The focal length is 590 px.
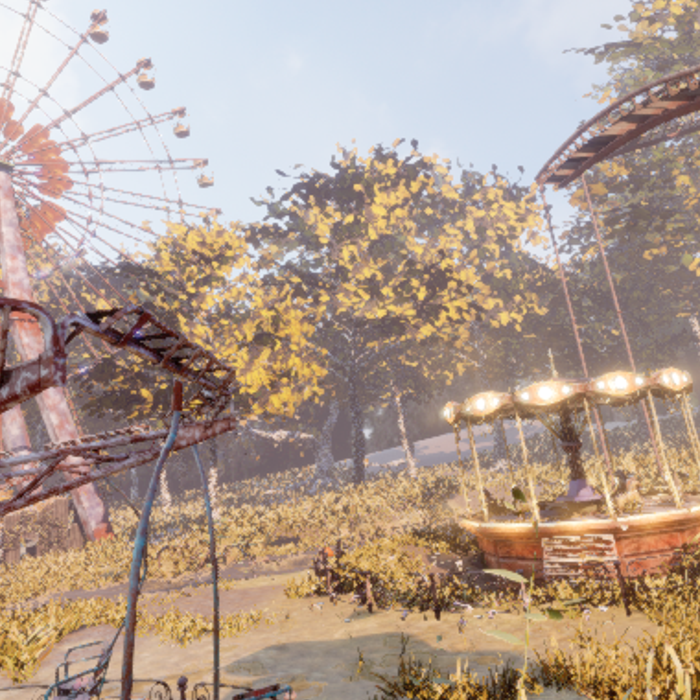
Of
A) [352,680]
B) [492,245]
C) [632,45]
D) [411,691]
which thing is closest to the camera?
[411,691]

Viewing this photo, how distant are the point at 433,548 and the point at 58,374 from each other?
825 inches

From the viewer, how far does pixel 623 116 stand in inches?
690

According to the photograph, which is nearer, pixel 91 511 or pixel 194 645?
pixel 194 645

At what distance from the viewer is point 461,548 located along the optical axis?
73.0 feet

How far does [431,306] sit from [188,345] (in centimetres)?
4445

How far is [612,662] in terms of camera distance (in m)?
9.62

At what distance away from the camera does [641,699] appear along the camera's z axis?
27.0ft

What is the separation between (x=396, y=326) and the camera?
46558mm

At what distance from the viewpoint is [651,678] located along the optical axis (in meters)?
9.12

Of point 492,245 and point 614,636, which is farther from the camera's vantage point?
point 492,245

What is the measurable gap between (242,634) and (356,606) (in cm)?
306

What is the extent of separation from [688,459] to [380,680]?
25620mm

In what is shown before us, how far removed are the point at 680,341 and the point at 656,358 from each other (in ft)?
11.5

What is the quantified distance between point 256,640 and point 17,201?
139ft

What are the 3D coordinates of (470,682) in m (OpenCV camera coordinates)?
(1.82, 4.97, 9.70)

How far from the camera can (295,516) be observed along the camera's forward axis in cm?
3909

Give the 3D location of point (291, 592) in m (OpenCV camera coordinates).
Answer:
(-1.71, 6.87, 18.04)

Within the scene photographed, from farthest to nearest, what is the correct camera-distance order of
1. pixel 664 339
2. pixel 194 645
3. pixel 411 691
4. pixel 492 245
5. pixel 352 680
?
pixel 492 245 > pixel 664 339 > pixel 194 645 > pixel 352 680 > pixel 411 691

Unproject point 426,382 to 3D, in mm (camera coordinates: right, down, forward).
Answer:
(8908, 3300, 70389)

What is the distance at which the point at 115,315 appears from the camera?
7.77 ft

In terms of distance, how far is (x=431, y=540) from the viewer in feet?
79.3

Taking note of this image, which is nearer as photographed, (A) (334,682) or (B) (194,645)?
(A) (334,682)
